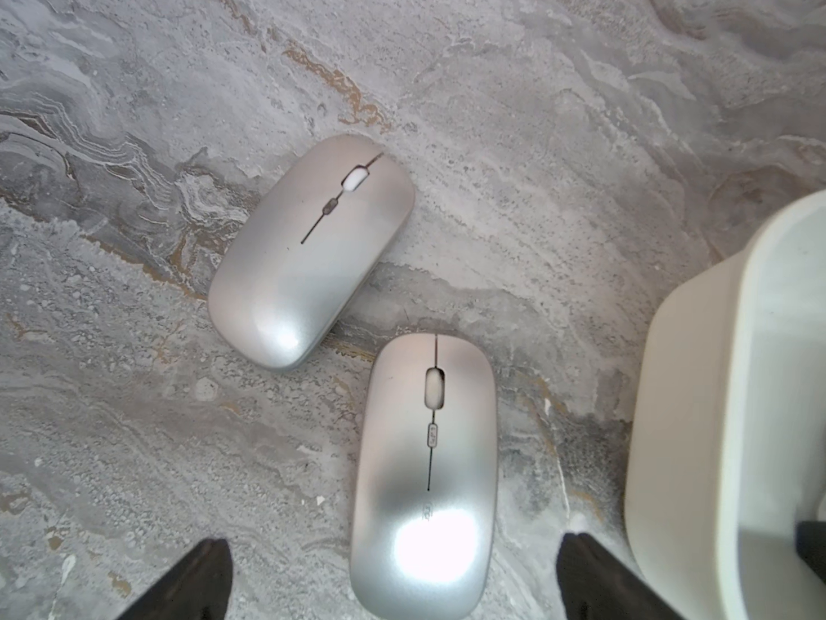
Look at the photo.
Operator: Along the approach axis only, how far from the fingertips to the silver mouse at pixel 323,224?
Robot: The fingertips would draw even with the silver mouse at pixel 323,224 after a forward move of 10.0cm.
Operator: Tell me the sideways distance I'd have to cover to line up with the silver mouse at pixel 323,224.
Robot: The lateral shift required before the jaws line up with the silver mouse at pixel 323,224 is 3.0cm left.
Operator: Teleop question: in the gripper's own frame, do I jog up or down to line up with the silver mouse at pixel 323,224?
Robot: In the tool frame, the vertical direction toward the silver mouse at pixel 323,224 is up.
